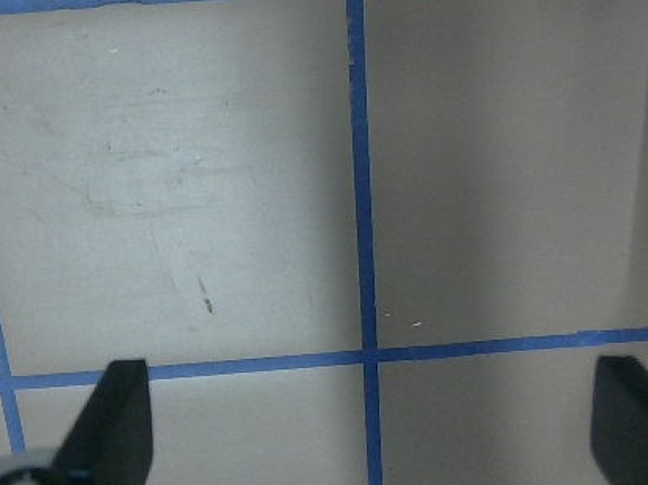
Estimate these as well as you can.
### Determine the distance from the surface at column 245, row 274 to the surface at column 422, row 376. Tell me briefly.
About 137mm apart.

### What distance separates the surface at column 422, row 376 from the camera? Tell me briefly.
Roughly 499mm from the viewpoint.

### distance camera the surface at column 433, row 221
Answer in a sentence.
Its depth is about 462mm.

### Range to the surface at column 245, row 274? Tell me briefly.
About 469mm from the camera.

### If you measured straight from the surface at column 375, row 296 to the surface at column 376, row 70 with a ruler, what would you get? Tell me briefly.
roughly 144mm

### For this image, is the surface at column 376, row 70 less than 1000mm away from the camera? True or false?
True

